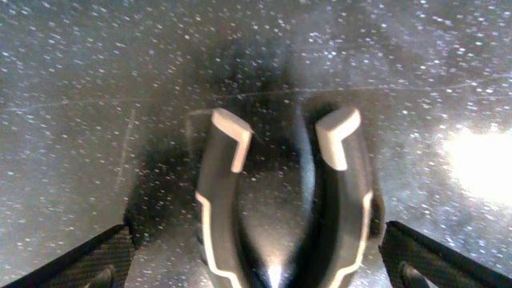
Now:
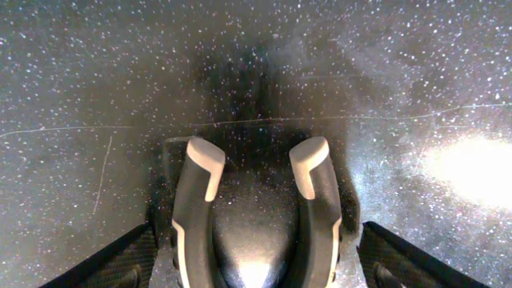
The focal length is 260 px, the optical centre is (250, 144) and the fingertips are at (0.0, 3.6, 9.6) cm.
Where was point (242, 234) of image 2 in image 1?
[266, 212]
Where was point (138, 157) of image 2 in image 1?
[161, 131]
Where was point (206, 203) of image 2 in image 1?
[233, 174]
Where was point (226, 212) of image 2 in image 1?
[250, 189]
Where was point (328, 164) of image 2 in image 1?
[359, 134]
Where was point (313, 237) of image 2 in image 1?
[342, 210]
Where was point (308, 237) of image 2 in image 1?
[336, 211]
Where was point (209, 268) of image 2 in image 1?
[233, 244]
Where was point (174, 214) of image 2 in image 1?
[199, 187]
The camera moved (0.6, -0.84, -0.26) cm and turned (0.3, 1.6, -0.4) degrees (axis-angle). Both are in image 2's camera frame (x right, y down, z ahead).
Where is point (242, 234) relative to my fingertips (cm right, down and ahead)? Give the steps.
Same point in image 1: (266, 212)
Lens distortion: small
Corrected for the turn = (266, 212) rotated by (-0.3, -1.6, 0.4) degrees = (258, 213)
Shift in y = 213 − 234 = -21 px
Pixels from centre = 213 − 144 = 69 px
Depth = (focal length × move down − pixels from centre × move ahead) ÷ shift = (260 × (-0.84) − 69 × (-0.26)) ÷ (-21) = (-218.4 − (-17.94)) ÷ (-21) = -200.46 ÷ (-21) = 9.5 cm
Right of the camera = (x − centre x) × depth ÷ focal length = (242 − 250) × 9.5 ÷ 260 = -0.3 cm
Down from the camera = (y − centre y) × depth ÷ focal length = (234 − 144) × 9.5 ÷ 260 = 3.3 cm
Offset = (right, down, depth) − fingertips = (-0.3, 3.3, 9.5) − (0.0, 3.6, 9.6) = (-0.3, -0.3, -0.1) cm
If I closed now, would that point be between the fingertips? yes
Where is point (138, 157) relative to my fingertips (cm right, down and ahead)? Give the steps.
Same point in image 1: (161, 131)
Lens distortion: small
Corrected for the turn = (161, 131) rotated by (-0.3, -1.6, 0.4) degrees = (153, 132)
Shift in y = 132 − 157 = -25 px
Pixels from centre = 132 − 144 = -12 px
Depth = (focal length × move down − pixels from centre × move ahead) ÷ shift = (260 × (-0.84) − (-12) × (-0.26)) ÷ (-25) = (-218.4 − 3.12) ÷ (-25) = -221.52 ÷ (-25) = 8.9 cm
Right of the camera = (x − centre x) × depth ÷ focal length = (138 − 250) × 8.9 ÷ 260 = -3.8 cm
Down from the camera = (y − centre y) × depth ÷ focal length = (157 − 144) × 8.9 ÷ 260 = 0.4 cm
Offset = (right, down, depth) − fingertips = (-3.8, 0.4, 8.9) − (0.0, 3.6, 9.6) = (-3.8, -3.2, -0.7) cm
If I closed now, would that point be between the fingertips? no
